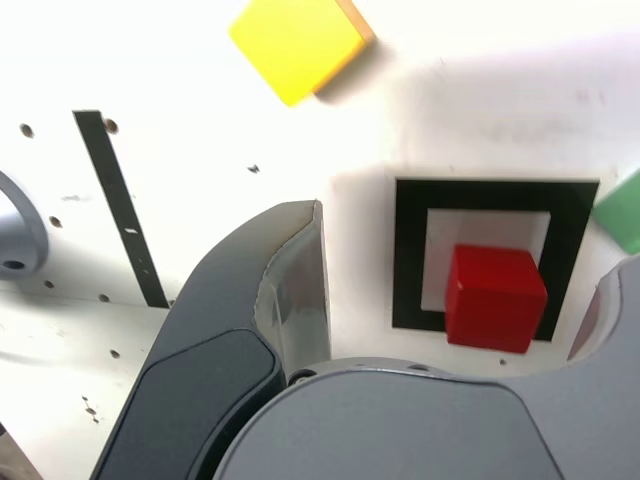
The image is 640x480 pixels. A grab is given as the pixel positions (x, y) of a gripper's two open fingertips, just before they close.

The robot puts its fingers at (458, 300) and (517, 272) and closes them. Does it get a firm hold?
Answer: No

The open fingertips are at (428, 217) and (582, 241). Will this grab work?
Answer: No

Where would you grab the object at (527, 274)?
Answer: [[423, 311], [561, 258]]

